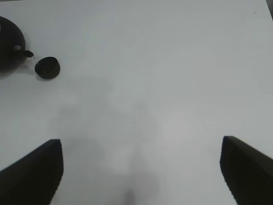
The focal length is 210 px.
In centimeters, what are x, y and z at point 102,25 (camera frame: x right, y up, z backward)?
(-8.2, 16.7, -51.6)

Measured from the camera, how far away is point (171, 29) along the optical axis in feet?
1.624

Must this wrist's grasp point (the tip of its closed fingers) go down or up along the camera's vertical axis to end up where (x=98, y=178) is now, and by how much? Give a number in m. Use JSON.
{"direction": "down", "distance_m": 0.095}

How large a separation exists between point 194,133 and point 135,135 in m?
0.098

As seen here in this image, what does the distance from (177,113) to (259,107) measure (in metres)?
0.142

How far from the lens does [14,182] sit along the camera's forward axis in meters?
0.077

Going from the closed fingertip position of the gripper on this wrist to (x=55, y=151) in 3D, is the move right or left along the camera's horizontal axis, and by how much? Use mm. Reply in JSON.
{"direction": "left", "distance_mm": 42}

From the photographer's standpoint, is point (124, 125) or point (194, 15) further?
point (194, 15)

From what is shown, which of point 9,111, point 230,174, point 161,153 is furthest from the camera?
point 9,111

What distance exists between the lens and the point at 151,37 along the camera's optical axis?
483 millimetres

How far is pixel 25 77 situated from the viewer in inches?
17.46

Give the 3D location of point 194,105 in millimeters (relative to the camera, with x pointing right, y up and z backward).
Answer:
(103, -20, -382)

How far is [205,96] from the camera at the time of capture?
0.391 metres

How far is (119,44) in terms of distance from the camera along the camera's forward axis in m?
0.479

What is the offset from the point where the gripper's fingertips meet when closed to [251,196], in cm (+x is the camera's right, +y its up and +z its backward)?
(4.9, -1.2, 2.8)

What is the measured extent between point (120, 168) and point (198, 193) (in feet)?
0.389

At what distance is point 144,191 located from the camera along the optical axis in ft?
1.021

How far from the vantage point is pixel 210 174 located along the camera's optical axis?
0.319 m

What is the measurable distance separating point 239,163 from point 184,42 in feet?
1.311

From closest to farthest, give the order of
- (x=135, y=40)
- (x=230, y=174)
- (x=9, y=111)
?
(x=230, y=174), (x=9, y=111), (x=135, y=40)

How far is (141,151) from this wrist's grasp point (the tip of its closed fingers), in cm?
23.1

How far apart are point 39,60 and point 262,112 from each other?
447 millimetres

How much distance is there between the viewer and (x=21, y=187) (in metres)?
0.081

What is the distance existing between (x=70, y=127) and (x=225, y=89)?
0.945 feet

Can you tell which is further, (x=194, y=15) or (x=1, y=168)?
(x=194, y=15)

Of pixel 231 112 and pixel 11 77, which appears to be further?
pixel 11 77

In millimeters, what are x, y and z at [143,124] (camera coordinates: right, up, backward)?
(13, -51, -369)
